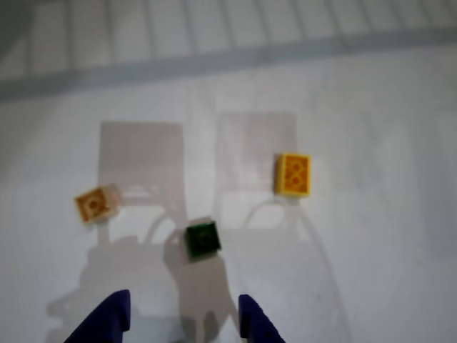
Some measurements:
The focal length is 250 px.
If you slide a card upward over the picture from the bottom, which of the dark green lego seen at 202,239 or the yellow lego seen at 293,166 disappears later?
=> the yellow lego
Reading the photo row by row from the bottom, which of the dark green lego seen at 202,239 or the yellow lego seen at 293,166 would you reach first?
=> the dark green lego
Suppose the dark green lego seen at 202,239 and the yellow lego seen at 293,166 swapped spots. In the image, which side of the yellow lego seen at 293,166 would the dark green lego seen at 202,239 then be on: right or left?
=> right
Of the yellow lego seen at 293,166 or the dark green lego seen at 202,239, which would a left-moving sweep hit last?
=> the dark green lego
